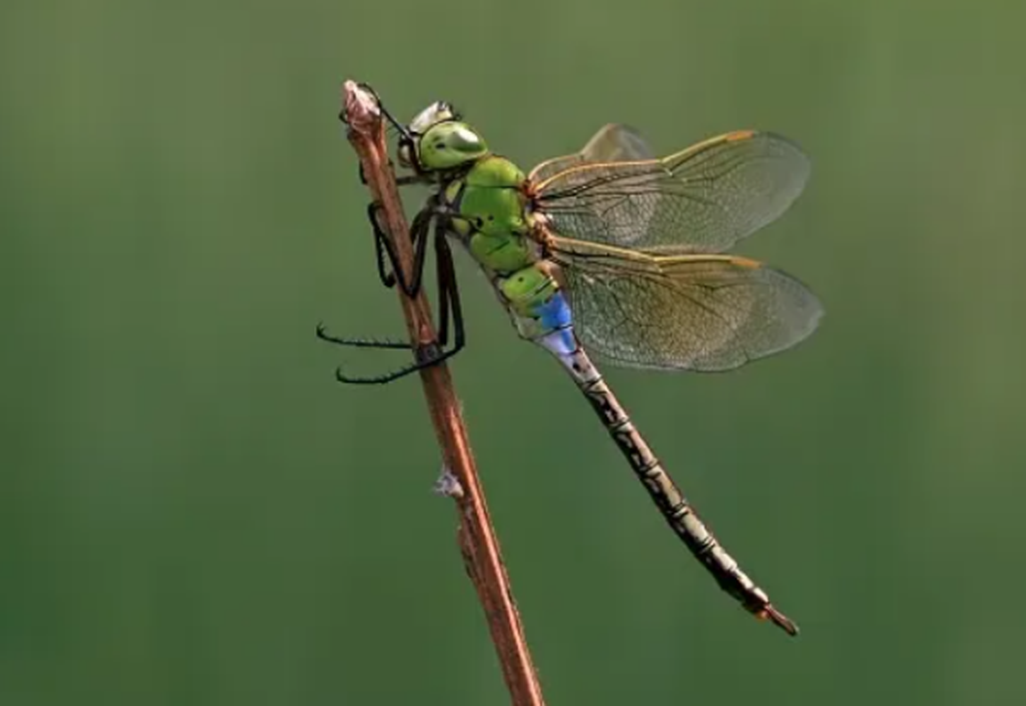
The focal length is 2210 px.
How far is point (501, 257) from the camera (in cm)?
23.5
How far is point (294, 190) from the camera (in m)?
0.34
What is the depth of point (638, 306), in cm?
25.0
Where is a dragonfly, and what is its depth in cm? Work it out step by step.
Pixel: (611, 270)
Opposite edges: (380, 106), (760, 358)
Apparent size = sqrt((760 - 380)^2 + (358 - 106)^2) = 456 px
Physical size ≈ 5.1 cm
Depth = focal length * physical size / apparent size = 2210 * 5.1 / 456 = 24.7 cm
